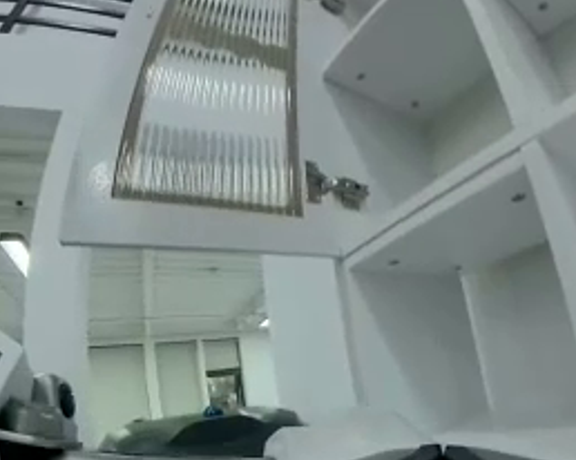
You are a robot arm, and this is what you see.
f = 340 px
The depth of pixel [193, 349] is 6534 millimeters.
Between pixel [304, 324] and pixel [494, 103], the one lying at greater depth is pixel [304, 324].
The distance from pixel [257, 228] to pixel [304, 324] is 875 millimeters.
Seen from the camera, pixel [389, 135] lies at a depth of 605 millimeters.
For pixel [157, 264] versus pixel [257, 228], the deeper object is pixel [157, 264].
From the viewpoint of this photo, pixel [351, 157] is 534 millimeters away.
